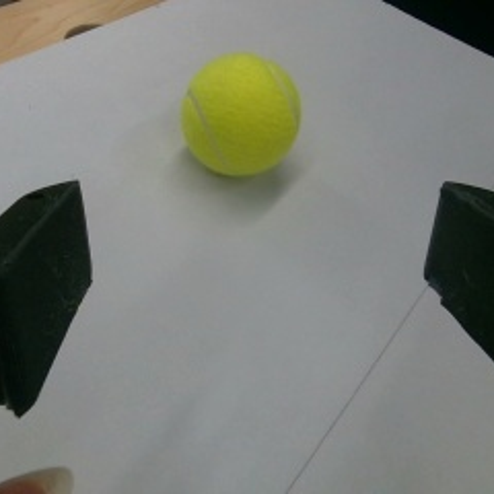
**Question:** What's the minimum gripper opening that fits around the tennis ball? [m] Digits only.
**Answer:** 0.06

**Question:** What's the distance between the tennis ball at (241, 114) and the white board at (227, 350)? [m] Digits only.
**Answer:** 0.12

